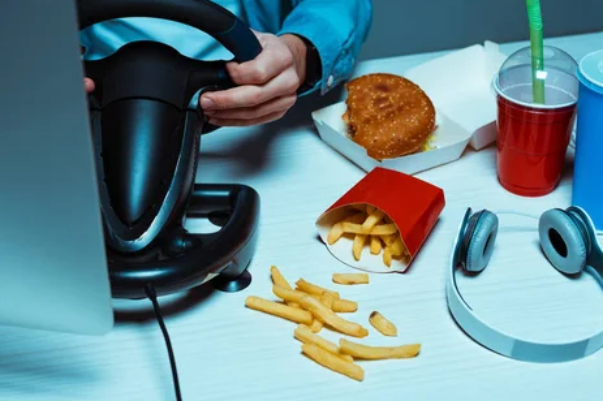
(1) What would a ruler say the disposable drink cup at 534,120 is, lengthwise?
Solution: Approximately 0.5 ft
(2) Tell me the distance between the camera and the green drinking straw.
Solution: Approximately 4.6 ft
(3) Width across the white paper food tray, please.
Solution: Approximately 0.4 ft
